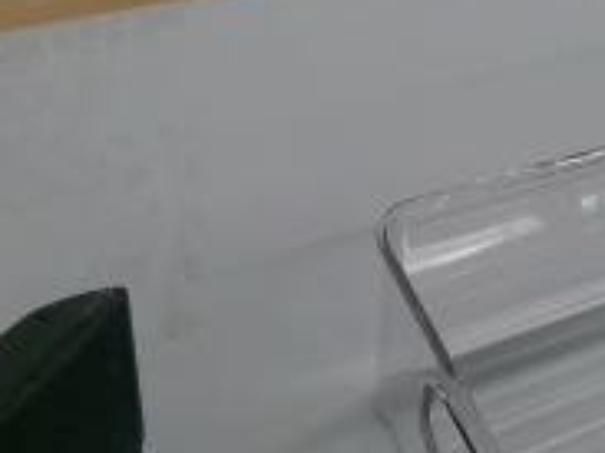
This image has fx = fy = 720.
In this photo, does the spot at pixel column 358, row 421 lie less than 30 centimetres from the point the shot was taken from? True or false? True
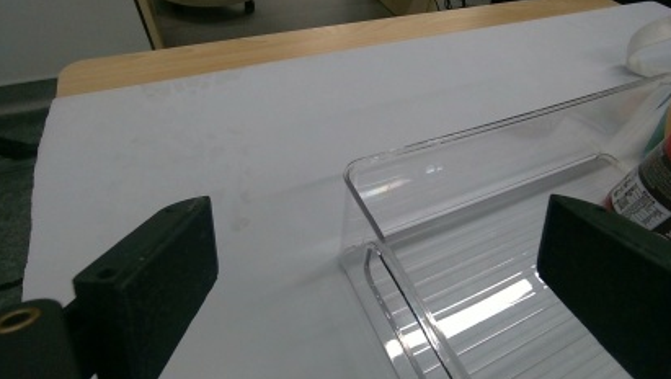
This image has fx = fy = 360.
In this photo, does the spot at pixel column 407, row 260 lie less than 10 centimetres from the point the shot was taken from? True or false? False
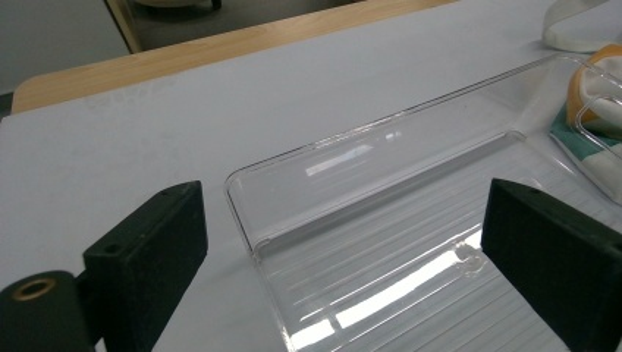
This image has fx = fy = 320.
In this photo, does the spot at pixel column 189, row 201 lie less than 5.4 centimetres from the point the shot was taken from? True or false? False
